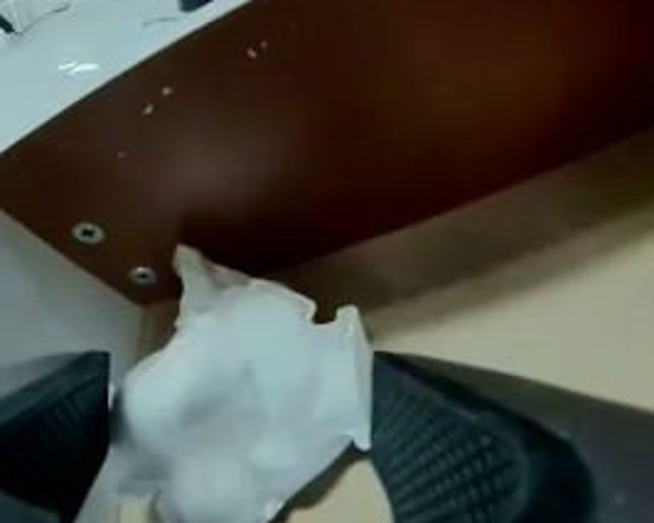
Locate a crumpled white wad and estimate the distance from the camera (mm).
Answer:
column 232, row 399, 89 mm
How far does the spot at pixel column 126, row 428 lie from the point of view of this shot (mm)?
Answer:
roughly 81 mm
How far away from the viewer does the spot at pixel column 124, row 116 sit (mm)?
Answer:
roughly 88 mm
